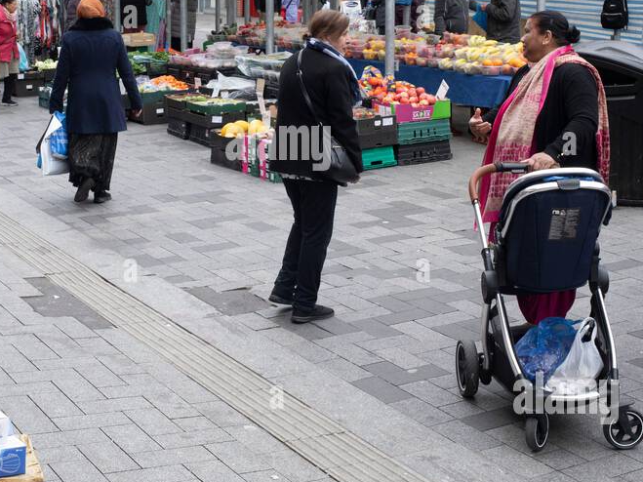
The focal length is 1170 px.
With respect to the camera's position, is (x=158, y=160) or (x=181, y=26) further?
(x=181, y=26)

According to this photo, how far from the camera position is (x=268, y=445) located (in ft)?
18.2

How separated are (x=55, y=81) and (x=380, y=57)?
19.9ft

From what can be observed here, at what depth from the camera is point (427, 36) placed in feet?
51.5

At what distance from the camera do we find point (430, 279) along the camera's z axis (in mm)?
8366

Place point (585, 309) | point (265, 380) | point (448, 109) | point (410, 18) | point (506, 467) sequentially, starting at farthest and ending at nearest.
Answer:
1. point (410, 18)
2. point (448, 109)
3. point (585, 309)
4. point (265, 380)
5. point (506, 467)

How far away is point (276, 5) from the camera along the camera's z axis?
3390cm

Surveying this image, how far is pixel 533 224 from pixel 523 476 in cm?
113

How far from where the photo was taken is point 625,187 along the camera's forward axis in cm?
1049

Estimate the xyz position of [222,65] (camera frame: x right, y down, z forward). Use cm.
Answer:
(-143, -255, 1694)

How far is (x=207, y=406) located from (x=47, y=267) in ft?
9.98

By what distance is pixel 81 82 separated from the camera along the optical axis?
10391mm

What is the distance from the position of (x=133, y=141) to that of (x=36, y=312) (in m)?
7.34

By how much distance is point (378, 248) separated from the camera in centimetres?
925

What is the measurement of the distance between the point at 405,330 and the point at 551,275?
72.9 inches

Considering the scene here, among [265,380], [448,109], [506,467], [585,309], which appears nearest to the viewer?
[506,467]

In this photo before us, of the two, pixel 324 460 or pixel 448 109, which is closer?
pixel 324 460

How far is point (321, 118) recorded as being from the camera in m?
7.18

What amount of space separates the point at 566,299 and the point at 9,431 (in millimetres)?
3119

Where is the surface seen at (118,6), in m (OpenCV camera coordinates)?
(-4.01, -4.64, 22.91)

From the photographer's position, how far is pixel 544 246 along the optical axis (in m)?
5.49

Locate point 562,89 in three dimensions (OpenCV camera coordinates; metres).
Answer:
(1.25, -0.79, 6.10)

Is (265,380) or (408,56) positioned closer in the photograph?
(265,380)
